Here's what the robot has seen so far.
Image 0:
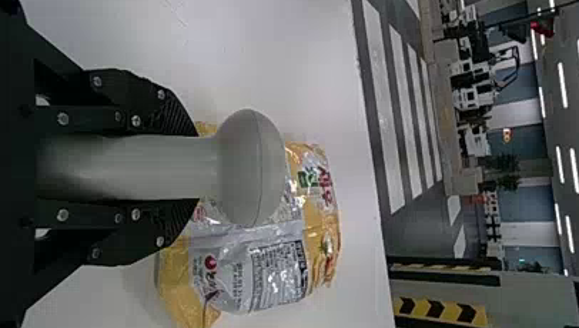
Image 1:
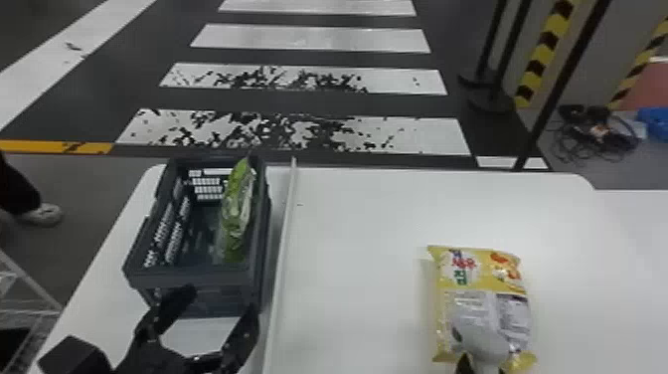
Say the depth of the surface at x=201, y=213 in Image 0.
Approximately 0.23m
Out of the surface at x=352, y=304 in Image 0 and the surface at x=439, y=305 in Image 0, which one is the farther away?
The surface at x=439, y=305 in Image 0
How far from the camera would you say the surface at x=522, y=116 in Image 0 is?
Approximately 12.09m
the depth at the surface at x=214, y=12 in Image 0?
Approximately 0.33m
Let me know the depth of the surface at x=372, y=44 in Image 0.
Approximately 3.27m
